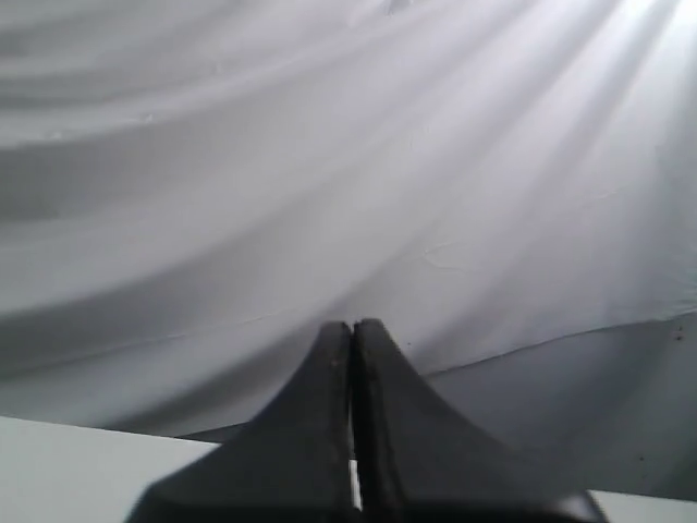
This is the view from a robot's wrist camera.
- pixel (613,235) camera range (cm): 96.6
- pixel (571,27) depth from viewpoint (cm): 88.5
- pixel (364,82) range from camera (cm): 88.2
